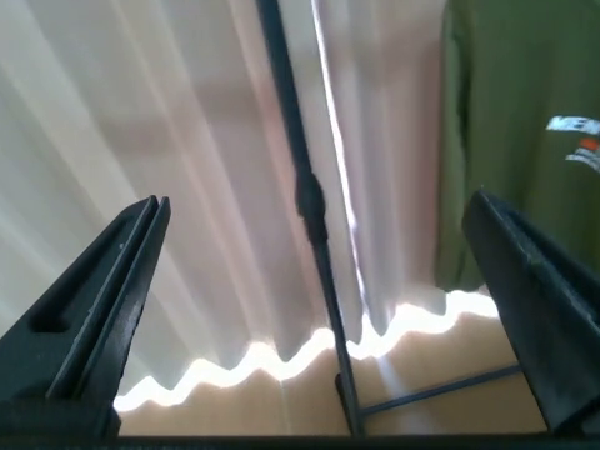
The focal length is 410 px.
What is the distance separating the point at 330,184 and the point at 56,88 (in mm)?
490

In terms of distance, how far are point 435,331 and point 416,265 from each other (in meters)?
0.26

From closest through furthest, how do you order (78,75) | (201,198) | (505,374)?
(78,75)
(201,198)
(505,374)

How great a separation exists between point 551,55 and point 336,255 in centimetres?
54.7

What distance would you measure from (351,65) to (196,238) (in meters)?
0.44

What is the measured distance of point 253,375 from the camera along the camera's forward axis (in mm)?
1130

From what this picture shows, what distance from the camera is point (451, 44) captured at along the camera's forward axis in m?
0.63

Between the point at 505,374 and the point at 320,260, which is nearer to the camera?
the point at 320,260

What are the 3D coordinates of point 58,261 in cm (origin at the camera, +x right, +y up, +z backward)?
(-48.5, -7.4, -78.6)

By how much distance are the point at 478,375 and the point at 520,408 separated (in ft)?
0.36

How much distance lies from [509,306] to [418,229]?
0.79m

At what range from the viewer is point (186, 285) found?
0.90 m

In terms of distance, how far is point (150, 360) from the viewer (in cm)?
104.9

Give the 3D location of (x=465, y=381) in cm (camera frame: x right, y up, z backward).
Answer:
(41.7, -39.6, -102.5)

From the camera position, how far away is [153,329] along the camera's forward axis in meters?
0.97

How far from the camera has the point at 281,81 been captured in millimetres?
471

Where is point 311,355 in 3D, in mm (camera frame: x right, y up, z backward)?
(33, -369, -1141)

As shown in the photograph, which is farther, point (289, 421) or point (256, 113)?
point (289, 421)

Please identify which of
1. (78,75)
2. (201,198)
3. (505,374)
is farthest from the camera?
(505,374)

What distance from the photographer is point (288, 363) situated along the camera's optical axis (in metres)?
1.14

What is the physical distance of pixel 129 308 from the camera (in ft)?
0.47

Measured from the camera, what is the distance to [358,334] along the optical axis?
1.14m

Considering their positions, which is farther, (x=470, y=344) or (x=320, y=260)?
(x=470, y=344)
